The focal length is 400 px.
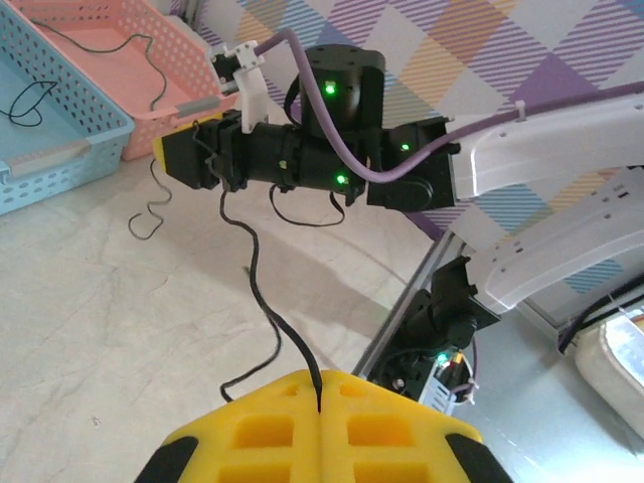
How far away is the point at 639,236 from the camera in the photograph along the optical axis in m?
0.349

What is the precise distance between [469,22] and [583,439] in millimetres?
688

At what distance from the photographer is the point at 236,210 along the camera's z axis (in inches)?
22.35

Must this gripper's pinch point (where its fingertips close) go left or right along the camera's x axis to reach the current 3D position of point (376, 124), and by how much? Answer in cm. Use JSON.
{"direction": "right", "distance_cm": 4.9}

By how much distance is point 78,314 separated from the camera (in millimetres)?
385

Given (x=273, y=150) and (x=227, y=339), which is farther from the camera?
(x=227, y=339)

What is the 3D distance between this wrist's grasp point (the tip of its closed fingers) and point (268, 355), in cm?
37.7

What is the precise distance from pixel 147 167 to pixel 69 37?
0.280 m

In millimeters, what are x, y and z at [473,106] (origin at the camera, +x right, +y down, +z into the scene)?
(274, -239, 685)

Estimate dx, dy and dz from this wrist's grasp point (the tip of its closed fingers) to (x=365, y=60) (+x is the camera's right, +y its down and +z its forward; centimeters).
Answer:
(3.7, -17.5, 20.9)

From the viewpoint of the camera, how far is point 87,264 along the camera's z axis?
16.47 inches

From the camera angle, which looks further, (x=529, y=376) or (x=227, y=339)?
(x=529, y=376)

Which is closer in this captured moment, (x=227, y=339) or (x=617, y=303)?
(x=227, y=339)

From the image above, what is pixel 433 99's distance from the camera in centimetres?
71.3

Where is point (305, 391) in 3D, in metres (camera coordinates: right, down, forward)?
(-0.002, 0.030, 0.079)

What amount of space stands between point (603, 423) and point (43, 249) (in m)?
0.863

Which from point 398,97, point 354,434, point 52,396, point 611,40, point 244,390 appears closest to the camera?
point 354,434

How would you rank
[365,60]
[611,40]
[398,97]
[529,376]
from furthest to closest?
[398,97] → [529,376] → [611,40] → [365,60]

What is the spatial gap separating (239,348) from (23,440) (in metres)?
0.201

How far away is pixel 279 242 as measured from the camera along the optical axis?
22.35 inches

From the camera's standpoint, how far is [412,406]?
0.240ft

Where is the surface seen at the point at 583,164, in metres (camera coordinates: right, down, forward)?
(0.214, -0.063, 0.314)

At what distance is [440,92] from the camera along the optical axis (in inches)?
27.62

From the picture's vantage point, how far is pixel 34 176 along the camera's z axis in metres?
0.397

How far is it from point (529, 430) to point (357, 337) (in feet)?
0.988

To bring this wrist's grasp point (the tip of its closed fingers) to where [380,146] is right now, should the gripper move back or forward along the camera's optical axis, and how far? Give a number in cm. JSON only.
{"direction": "forward", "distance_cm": 24.0}

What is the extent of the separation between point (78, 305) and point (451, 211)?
660 millimetres
